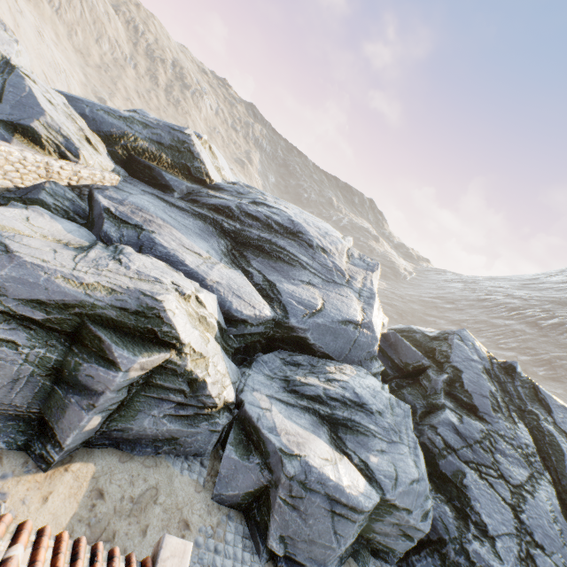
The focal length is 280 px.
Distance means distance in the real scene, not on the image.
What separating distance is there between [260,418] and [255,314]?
3.38 meters

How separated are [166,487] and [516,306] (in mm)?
98230

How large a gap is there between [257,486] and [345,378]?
5046 millimetres

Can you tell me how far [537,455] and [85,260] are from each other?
684 inches

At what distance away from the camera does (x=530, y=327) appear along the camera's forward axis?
70.8 m

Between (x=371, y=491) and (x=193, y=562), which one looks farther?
(x=371, y=491)

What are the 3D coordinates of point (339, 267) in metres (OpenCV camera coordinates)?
(3.14, -0.91, 15.80)

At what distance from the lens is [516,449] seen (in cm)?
1135

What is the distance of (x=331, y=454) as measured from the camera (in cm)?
812

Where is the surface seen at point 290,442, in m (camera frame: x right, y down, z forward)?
(0.18, 4.28, 7.62)

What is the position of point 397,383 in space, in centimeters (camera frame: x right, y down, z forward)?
(628, 550, 1564)

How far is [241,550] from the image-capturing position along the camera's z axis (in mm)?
6672

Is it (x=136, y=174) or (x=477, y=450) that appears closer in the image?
(x=477, y=450)

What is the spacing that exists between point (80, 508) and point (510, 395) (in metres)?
17.2

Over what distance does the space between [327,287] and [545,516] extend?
1114cm

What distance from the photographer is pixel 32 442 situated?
575 centimetres

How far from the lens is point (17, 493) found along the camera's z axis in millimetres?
5137

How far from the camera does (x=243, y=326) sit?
10.1 metres

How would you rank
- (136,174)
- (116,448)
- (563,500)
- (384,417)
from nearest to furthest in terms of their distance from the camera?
(116,448)
(384,417)
(563,500)
(136,174)

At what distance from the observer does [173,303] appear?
6.91 meters

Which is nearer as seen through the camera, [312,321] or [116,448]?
[116,448]

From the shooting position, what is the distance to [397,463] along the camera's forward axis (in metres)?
8.72

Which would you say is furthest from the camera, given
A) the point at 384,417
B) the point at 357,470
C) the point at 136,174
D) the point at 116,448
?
the point at 136,174
